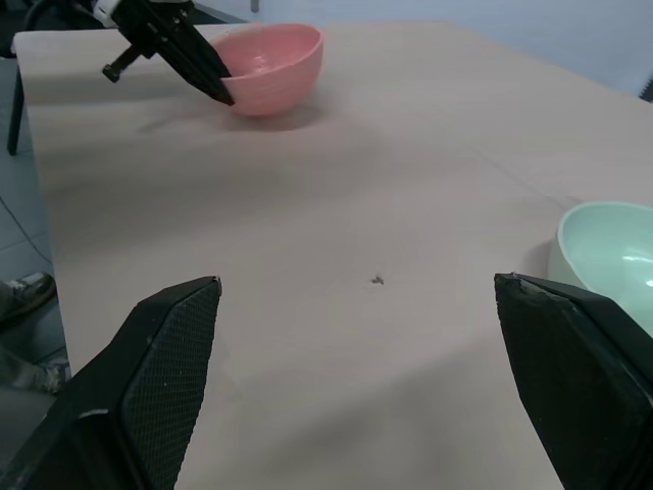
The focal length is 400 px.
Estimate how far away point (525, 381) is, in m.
0.085
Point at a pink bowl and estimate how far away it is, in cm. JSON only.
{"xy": [272, 87], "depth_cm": 36.5}
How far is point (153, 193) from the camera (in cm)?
30.9
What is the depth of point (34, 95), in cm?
41.1
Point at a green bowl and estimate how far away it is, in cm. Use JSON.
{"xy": [602, 257], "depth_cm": 27.9}
